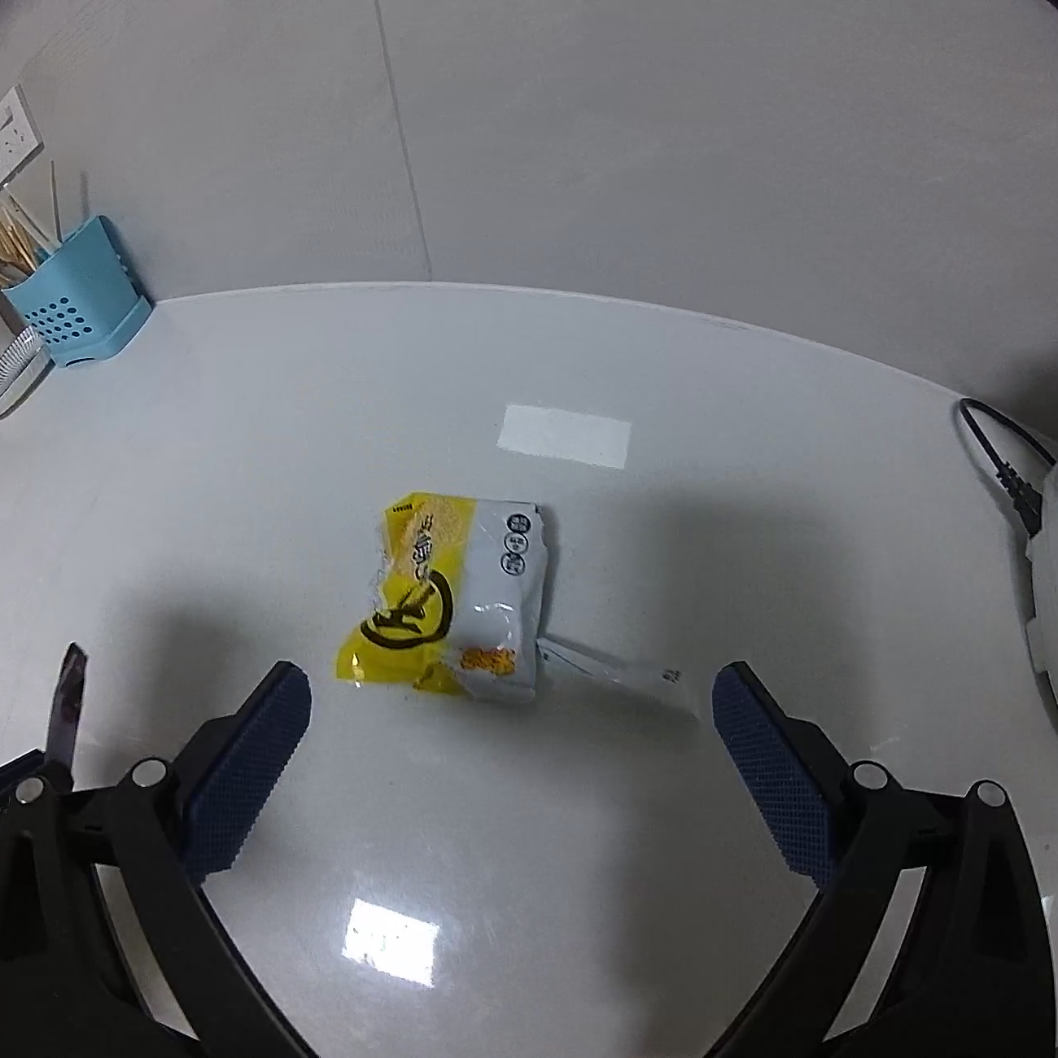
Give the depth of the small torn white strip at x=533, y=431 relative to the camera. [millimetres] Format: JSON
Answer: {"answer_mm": 259}
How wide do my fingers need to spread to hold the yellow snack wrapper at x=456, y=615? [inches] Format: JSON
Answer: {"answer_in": 2.7}
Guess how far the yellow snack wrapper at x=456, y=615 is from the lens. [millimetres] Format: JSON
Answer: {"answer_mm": 189}
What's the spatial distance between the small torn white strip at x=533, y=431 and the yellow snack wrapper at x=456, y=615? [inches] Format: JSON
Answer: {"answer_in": 4.5}
